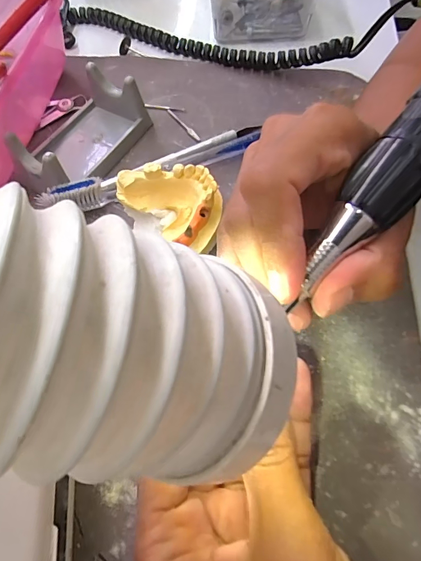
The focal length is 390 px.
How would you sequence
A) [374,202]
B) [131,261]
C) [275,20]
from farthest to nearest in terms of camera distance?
[275,20], [374,202], [131,261]

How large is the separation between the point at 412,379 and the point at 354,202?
0.109 meters

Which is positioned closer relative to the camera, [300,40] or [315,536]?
[315,536]

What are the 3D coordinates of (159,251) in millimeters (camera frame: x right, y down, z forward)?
(-12, -7, 88)

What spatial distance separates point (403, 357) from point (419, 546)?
7.8 cm

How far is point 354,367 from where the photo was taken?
0.692 feet

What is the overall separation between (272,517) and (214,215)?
148 millimetres

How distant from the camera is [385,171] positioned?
148 mm

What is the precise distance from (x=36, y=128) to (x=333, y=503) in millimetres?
307

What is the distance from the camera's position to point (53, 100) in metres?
0.300

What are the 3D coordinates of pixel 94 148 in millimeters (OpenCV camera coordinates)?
(-87, -100, 274)

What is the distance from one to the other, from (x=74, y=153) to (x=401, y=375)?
0.249m

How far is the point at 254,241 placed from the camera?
15.0 centimetres

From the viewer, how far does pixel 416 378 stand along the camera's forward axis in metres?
0.210

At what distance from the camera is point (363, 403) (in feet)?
0.672

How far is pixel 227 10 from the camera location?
335mm

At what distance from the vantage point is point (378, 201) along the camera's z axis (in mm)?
147

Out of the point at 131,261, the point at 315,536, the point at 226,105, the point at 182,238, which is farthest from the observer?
the point at 226,105

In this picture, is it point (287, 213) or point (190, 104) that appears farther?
point (190, 104)

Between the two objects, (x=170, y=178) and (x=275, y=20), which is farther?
(x=275, y=20)

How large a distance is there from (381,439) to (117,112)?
0.268 m

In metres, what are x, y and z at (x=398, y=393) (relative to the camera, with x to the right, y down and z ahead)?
(0.091, 0.053, 0.206)

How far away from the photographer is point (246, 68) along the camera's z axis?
316mm
